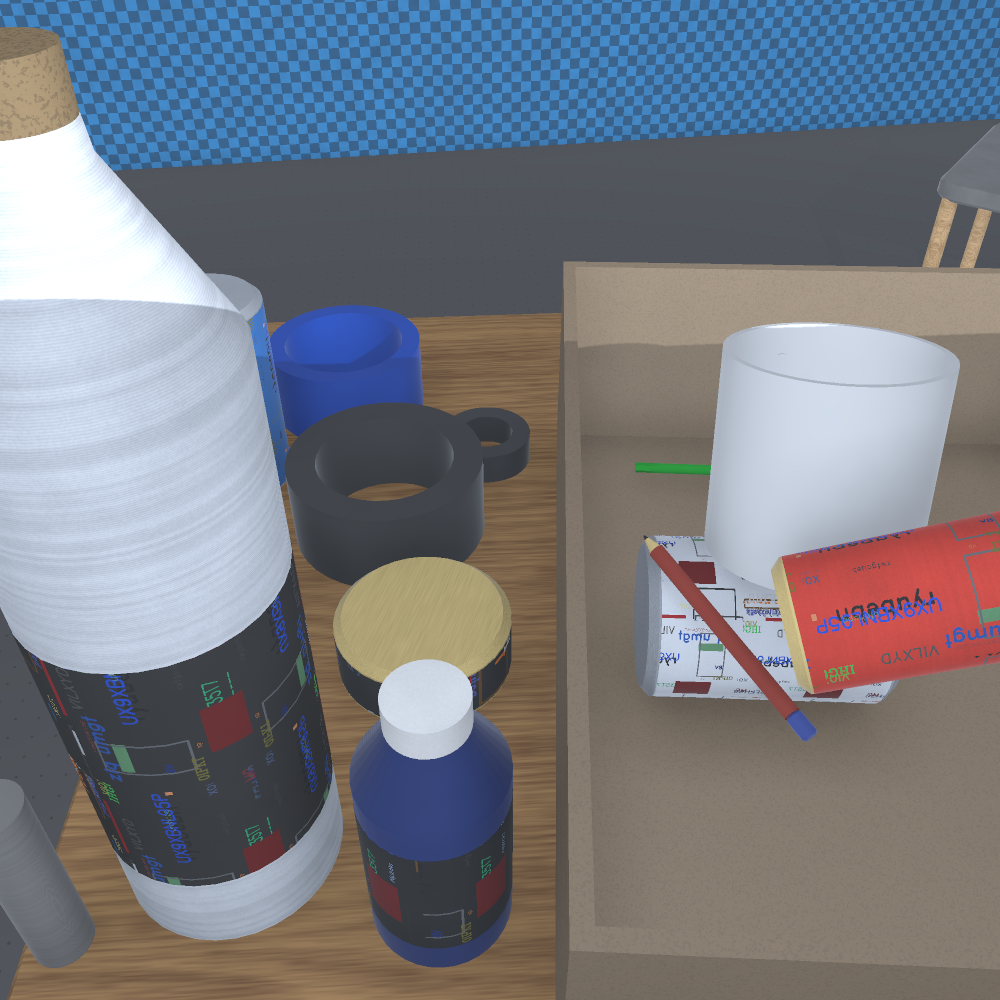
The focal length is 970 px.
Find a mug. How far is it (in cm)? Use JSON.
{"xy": [823, 440], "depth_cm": 36.7}
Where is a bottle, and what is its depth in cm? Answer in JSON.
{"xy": [434, 817], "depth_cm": 31.0}
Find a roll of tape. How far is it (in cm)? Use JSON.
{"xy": [344, 351], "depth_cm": 68.0}
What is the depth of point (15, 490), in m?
0.234
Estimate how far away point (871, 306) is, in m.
0.560
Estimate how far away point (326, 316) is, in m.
0.659
